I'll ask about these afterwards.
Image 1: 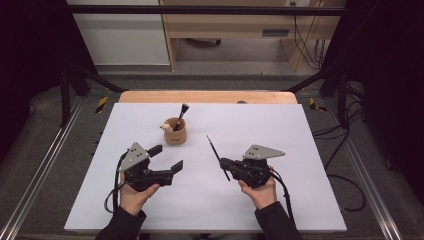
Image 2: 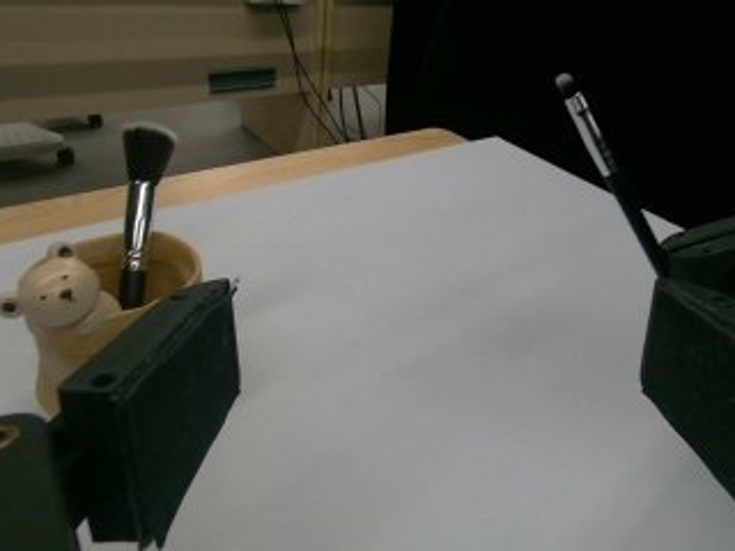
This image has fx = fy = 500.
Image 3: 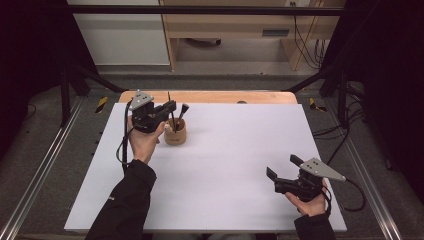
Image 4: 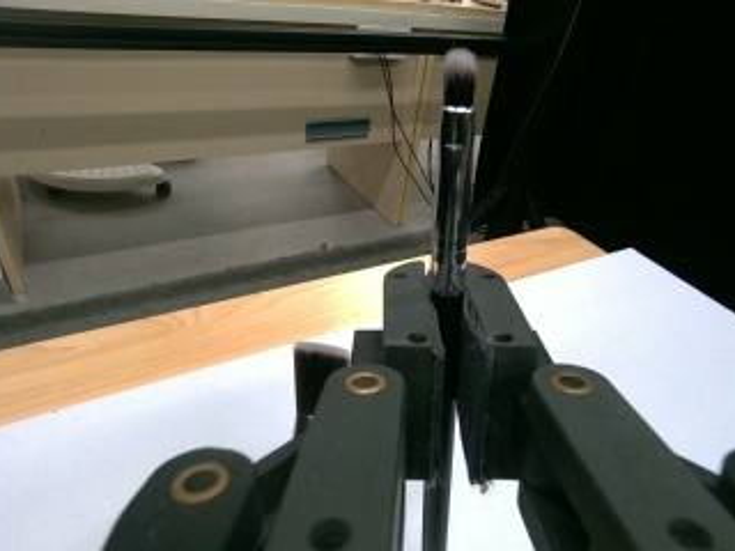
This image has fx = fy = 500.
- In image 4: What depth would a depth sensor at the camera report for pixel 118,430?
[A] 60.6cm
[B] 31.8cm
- [B] 31.8cm
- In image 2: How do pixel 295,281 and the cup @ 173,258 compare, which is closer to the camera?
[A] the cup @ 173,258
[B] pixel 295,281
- [A] the cup @ 173,258
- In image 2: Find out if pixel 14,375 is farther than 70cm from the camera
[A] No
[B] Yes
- [A] No
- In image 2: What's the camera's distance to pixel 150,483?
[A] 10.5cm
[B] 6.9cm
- [B] 6.9cm
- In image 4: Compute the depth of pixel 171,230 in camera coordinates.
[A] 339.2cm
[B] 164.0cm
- [B] 164.0cm
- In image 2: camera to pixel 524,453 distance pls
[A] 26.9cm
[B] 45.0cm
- [A] 26.9cm
